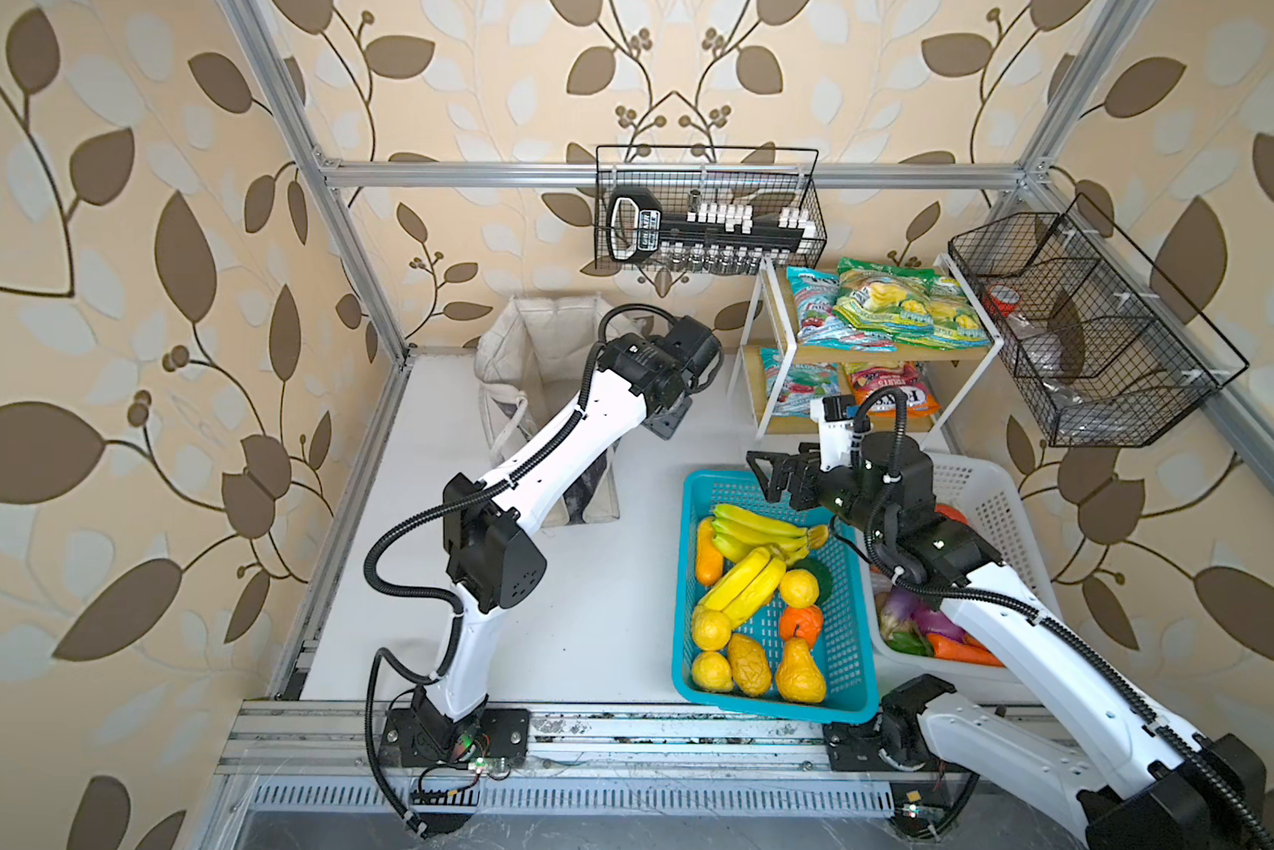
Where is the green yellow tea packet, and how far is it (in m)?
(873, 297), 0.756 m
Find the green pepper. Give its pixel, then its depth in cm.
(910, 641), 77.5 cm
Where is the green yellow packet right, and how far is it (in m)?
(956, 322), 0.762 m
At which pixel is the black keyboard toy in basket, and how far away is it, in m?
(713, 233), 0.845 m
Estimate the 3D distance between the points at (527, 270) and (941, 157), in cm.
76.2
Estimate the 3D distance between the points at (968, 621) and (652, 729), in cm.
45.5
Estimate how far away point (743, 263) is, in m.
0.892
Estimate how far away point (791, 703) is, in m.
0.747
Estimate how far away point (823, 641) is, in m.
0.827
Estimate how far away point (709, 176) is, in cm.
91.8
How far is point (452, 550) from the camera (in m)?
0.555
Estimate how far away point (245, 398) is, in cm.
78.8
